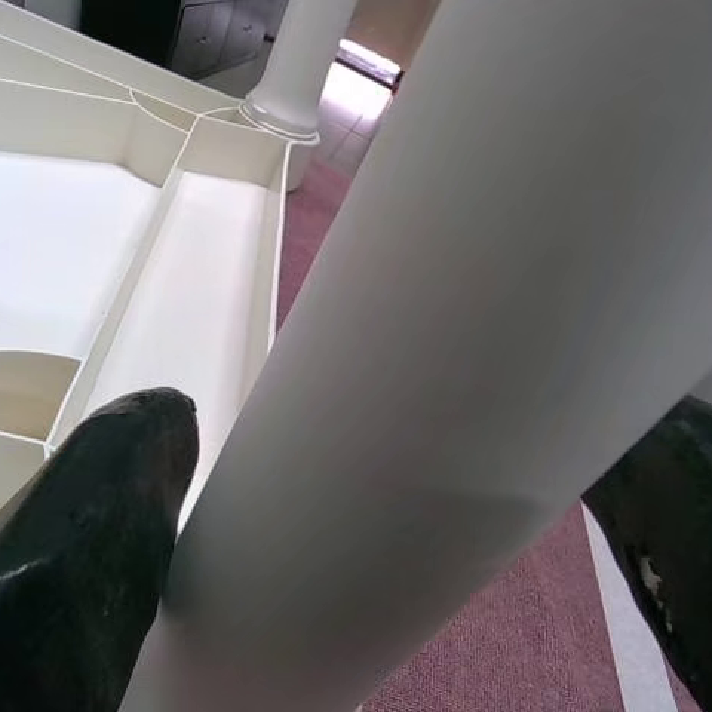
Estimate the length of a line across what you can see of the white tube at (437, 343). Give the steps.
True size ≈ 3.9 cm
Edges: (309, 281), (635, 440)
Size in pixels = √((635 − 309)² + (440 − 281)²) = 363 px
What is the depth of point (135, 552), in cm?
7.1
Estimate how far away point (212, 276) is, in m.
0.305
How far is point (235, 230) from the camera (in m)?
0.355
